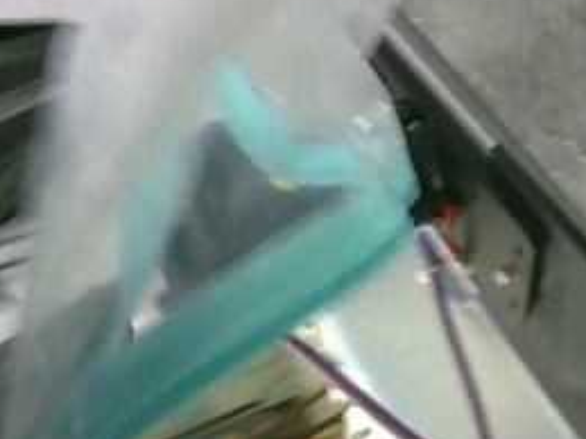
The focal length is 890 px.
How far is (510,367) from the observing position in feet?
1.572

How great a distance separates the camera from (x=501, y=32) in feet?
1.159

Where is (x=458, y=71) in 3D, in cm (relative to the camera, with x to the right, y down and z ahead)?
(7.8, -6.9, 40.7)

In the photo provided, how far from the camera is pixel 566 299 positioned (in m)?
0.382

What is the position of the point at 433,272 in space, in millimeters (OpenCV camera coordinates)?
(87, 33, 543)

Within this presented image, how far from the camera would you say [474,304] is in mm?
497

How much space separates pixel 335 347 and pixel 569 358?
0.568 metres

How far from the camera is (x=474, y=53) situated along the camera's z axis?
1.259 ft

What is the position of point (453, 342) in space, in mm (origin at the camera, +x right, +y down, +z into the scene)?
(101, 77, 547)

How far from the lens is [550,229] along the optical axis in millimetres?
377

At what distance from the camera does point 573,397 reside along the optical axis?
408 mm

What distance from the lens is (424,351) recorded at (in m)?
0.635

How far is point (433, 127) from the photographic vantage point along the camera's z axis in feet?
1.461
